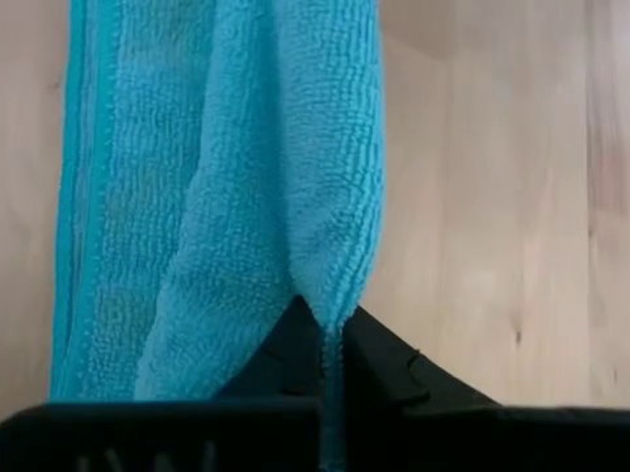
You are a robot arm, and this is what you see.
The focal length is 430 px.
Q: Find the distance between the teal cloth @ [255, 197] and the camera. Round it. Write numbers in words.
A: eleven centimetres
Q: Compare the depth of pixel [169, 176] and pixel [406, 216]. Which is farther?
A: pixel [406, 216]
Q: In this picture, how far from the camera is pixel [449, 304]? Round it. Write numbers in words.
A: eighteen centimetres
